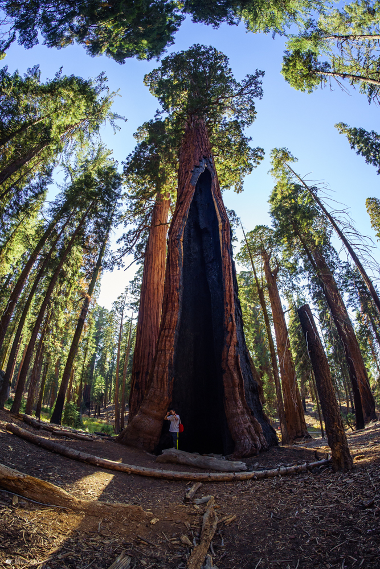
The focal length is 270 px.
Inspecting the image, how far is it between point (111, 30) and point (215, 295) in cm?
1187

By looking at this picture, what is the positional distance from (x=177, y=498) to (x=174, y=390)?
3.83m

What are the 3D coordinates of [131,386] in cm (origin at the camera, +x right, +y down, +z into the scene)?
(-192, 335, 883)

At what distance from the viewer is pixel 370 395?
1278 cm

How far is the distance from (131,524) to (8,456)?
2478mm

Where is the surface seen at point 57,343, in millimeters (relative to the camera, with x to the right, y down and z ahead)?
(-8225, 3654, 16719)

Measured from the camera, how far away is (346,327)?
39.2ft

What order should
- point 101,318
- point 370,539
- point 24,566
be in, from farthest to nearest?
point 101,318 → point 370,539 → point 24,566

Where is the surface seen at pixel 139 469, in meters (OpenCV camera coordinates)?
(-0.88, 3.22, 4.70)

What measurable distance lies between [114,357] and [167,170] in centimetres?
4764

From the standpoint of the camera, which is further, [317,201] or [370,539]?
[317,201]

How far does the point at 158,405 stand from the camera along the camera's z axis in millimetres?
6746

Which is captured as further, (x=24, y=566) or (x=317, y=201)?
(x=317, y=201)

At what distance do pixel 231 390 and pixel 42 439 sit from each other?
13.7 feet

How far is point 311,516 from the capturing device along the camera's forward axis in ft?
9.70

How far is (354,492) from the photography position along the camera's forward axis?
3.25m

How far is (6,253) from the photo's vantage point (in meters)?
15.1

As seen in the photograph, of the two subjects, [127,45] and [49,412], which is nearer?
[127,45]

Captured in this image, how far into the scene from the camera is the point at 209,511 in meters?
3.31

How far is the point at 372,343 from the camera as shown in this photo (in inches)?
496

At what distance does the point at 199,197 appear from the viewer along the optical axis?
10336 mm

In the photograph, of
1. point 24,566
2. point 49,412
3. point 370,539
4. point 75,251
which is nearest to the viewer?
point 24,566

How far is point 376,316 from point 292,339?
559 cm
